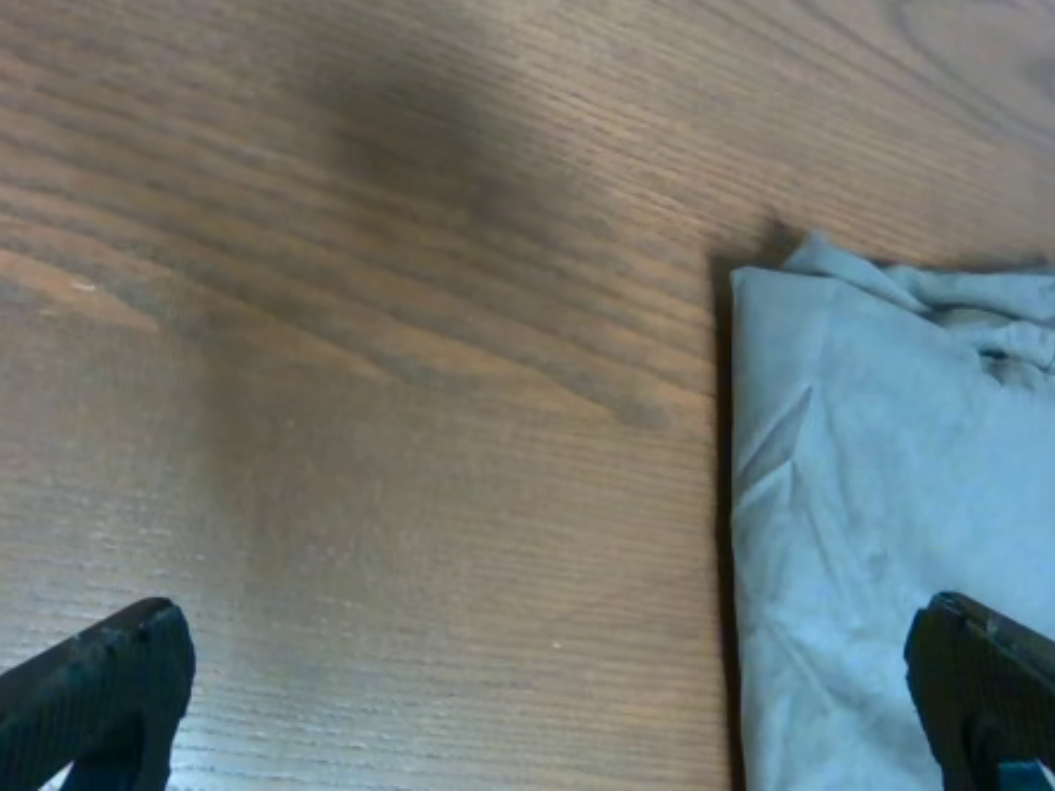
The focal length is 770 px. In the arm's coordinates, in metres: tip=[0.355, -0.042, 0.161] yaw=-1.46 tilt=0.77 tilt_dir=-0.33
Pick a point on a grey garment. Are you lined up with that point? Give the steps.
Grey garment: at (990, 426)
Where the gripper would land if lowered vertically: (348, 578)
Error right in the image ≈ 0.275 m
Error up in the image ≈ 0.064 m
Image right, in the arm's axes = (cos(yaw), sin(yaw)) = (cos(-1.46), sin(-1.46)) = (0.111, -0.994)
Image up, in the arm's axes = (-sin(yaw), cos(yaw)) = (0.994, 0.111)
Move = error right · image right + error up · image up = 0.275 · (0.111, -0.994) + 0.064 · (0.994, 0.111) = (0.094, -0.266) m
Goal = tip + move = (0.355, -0.042) + (0.094, -0.266) = (0.449, -0.308) m
Distance to move = √(0.094² + (-0.266)²) = 0.282 m
Lined up (within 0.02 m)? 0.282 ≥ 0.02, so no
